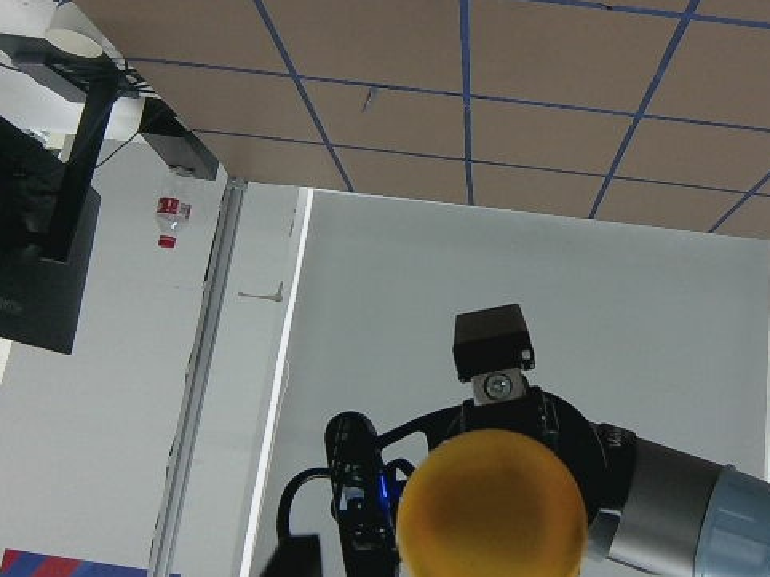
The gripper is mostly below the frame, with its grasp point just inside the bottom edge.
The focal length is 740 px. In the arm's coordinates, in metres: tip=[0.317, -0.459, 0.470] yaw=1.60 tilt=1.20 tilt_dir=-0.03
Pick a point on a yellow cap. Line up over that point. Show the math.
Yellow cap: at (489, 528)
Spot straight below the gripper: above the picture
Offset right in the picture ≈ -0.013 m
Offset up in the picture ≈ -0.078 m
Picture right, in the arm's axes = (cos(yaw), sin(yaw)) = (cos(1.60), sin(1.60)) = (-0.029, 1.000)
Picture up, in the arm's axes = (-sin(yaw), cos(yaw)) = (-1.000, -0.029)
Move = offset right · picture right + offset up · picture up = -0.013 · (-0.029, 1.000) + (-0.078) · (-1.000, -0.029) = (0.078, -0.011) m
Target = tip + move = (0.317, -0.459) + (0.078, -0.011) = (0.395, -0.470) m
Distance to move = √(0.078² + (-0.011)²) = 0.079 m
Lined up to begin with (within 0.02 m)? 0.079 ≥ 0.02, so no
